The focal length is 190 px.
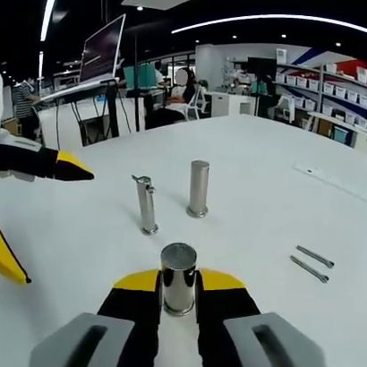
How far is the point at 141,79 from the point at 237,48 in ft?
16.300

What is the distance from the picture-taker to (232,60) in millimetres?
4779

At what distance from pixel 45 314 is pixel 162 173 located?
267 millimetres

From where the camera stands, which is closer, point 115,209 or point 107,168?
point 115,209

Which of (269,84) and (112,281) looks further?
(269,84)

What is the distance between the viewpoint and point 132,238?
0.187 meters

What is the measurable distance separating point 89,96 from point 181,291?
0.688m

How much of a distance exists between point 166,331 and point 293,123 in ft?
17.602

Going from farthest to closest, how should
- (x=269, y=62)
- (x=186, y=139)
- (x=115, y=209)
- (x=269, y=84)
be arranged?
(x=269, y=84) → (x=269, y=62) → (x=186, y=139) → (x=115, y=209)

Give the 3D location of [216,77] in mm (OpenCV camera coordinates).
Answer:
(1076, -3221, 5096)

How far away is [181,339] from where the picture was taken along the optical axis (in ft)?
0.327

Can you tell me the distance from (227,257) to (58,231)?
191 millimetres

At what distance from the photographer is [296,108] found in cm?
418.2

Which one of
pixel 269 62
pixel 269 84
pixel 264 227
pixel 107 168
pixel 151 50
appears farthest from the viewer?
pixel 269 84

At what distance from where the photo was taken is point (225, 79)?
195.23 inches

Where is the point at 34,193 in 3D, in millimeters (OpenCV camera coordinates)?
(-252, 16, 250)

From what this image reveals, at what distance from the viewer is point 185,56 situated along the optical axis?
5.102 meters

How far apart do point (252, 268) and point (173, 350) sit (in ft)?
0.332

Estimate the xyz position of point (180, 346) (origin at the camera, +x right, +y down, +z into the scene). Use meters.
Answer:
(0.001, 0.112, 0.095)

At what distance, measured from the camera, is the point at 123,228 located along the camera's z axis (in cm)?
20.0

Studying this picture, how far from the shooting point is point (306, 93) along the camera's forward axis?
3.839 m

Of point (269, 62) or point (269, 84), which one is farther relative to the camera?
point (269, 84)

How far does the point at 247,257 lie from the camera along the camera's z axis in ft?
0.554
